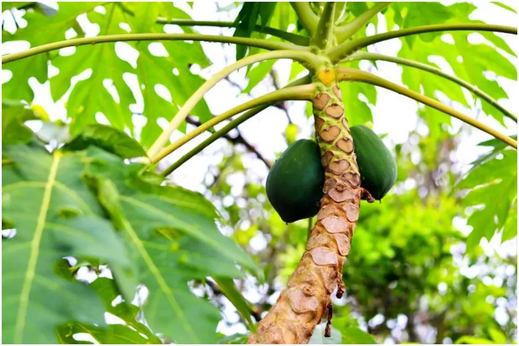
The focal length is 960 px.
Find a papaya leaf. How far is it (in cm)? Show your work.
Location: (167, 246)
Endpoints: (93, 146), (214, 340)
Size in the image = sqrt((214 - 93)^2 + (340 - 146)^2) = 229 px
Actual size ≈ 33.9 cm
Distance = focal length * actual size / size in the image = 960 * 33.9 / 229 = 142.1 cm
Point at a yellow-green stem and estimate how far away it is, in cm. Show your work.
Location: (219, 77)
Endpoints: (148, 151), (306, 52)
Size in the image = sqrt((306 - 148)^2 + (151 - 52)^2) = 186 px
Actual size ≈ 37.2 cm
Distance = focal length * actual size / size in the image = 960 * 37.2 / 186 = 192.0 cm
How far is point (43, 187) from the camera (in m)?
1.457
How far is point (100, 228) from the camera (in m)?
1.378
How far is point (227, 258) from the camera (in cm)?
141.3
